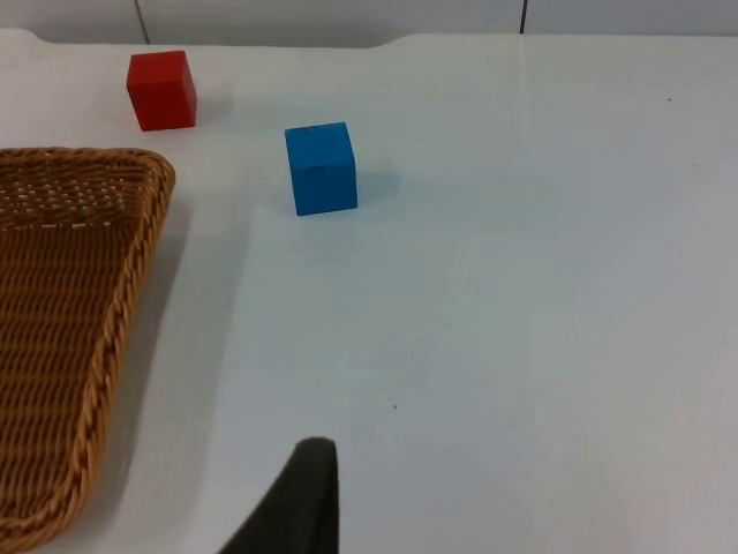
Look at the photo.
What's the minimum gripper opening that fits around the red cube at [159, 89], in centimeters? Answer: 5.8 cm
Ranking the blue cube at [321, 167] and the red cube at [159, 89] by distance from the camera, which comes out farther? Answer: The red cube
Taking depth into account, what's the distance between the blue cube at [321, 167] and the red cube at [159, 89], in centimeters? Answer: 18.9 cm
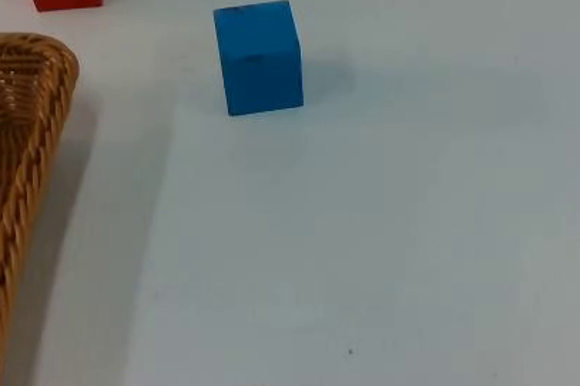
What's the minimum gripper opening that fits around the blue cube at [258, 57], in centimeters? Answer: 5.0 cm
